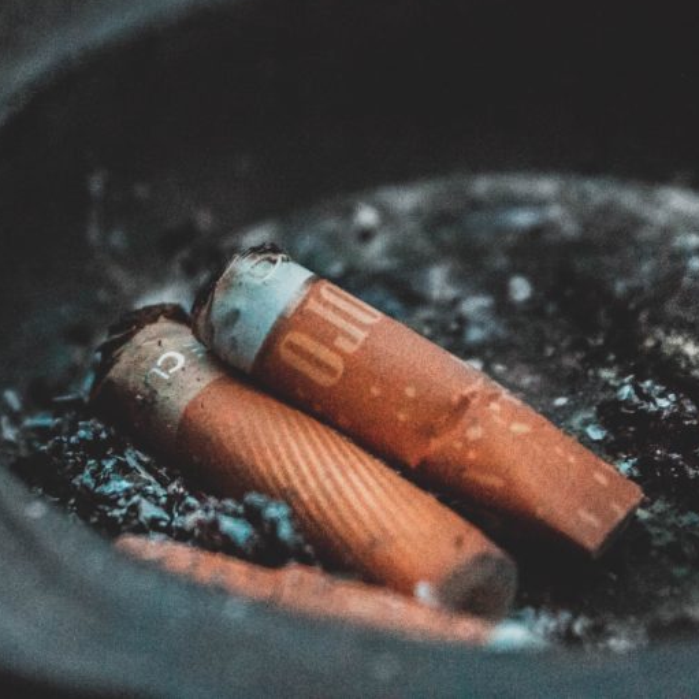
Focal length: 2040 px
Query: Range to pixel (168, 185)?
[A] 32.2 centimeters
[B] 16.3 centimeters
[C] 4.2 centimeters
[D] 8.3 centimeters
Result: B
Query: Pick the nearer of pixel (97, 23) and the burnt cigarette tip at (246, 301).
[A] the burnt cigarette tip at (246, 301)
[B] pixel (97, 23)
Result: A
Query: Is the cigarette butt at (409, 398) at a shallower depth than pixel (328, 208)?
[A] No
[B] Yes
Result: B
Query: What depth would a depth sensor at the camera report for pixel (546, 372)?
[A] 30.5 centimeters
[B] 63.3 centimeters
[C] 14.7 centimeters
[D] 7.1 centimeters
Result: C
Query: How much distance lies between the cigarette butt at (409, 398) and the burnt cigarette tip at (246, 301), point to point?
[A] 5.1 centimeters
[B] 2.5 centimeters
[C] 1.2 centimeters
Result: C
